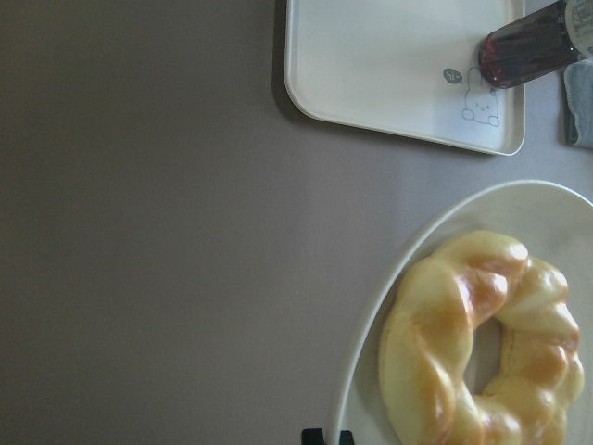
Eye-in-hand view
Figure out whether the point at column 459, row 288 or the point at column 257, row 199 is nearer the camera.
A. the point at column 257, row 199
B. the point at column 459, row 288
B
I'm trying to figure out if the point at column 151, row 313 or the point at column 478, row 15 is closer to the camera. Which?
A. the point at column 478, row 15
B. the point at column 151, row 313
B
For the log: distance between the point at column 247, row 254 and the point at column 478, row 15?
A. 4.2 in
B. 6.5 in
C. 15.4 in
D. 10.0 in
C
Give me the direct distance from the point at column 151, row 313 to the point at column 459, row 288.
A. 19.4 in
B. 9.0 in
B
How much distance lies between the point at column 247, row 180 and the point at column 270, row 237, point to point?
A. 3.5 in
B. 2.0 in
B
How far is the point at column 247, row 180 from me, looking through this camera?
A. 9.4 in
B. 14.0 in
B
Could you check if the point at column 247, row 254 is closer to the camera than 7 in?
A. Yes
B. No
B
